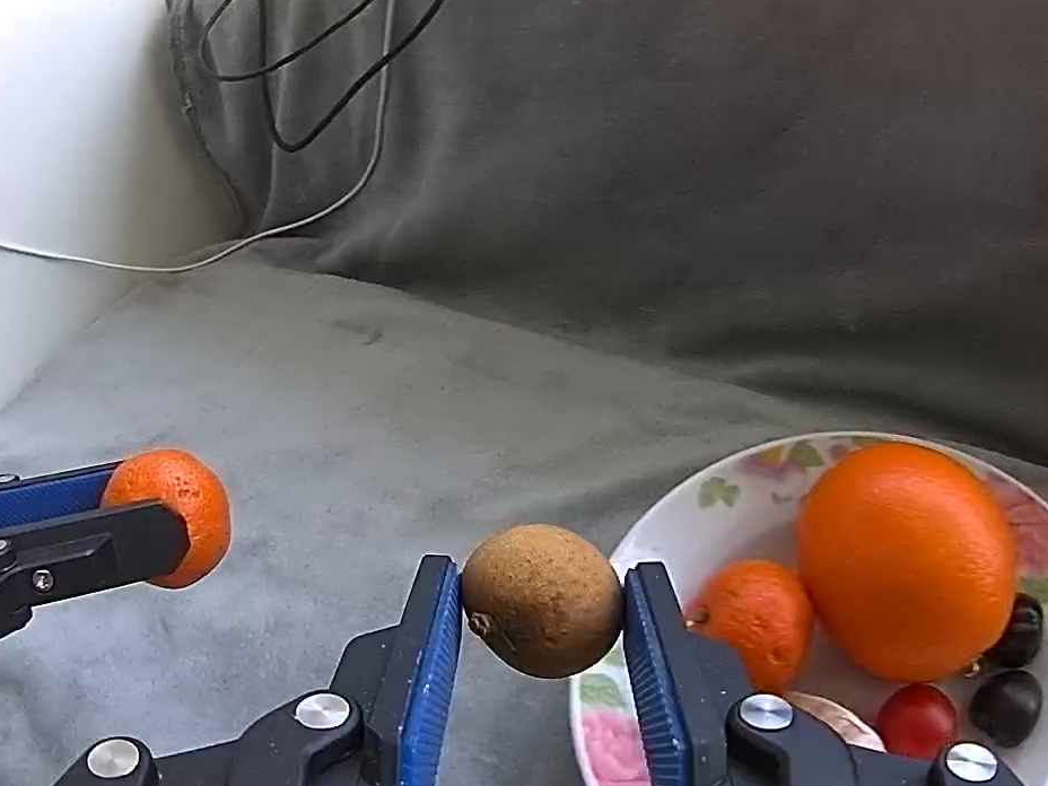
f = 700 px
Operator: which direction in depth does the plate near (740, 503) travel to get to the small brown fruit near (544, 600): farther from the camera or closer to it?
Robot: closer
Operator: If the small brown fruit near (544, 600) stays put, which way does the plate near (740, 503) go to reach it, right or left?
Robot: left
Operator: Does the small brown fruit near (544, 600) come in wider than 1.2 cm?
Robot: yes
